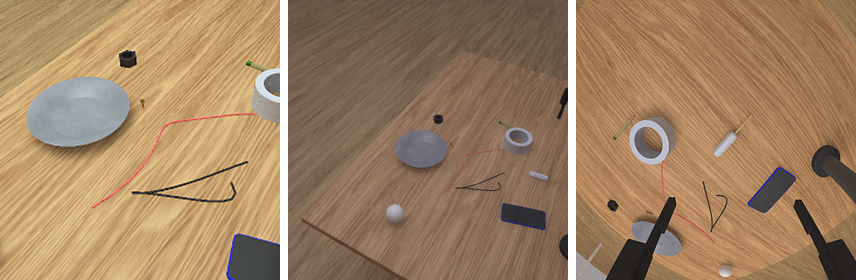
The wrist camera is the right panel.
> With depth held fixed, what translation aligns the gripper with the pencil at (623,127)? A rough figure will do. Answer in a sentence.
You'd go 0.28 metres left and 0.02 metres up.
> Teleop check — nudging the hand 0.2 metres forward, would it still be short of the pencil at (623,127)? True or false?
true
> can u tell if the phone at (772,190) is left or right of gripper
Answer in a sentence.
That's right.
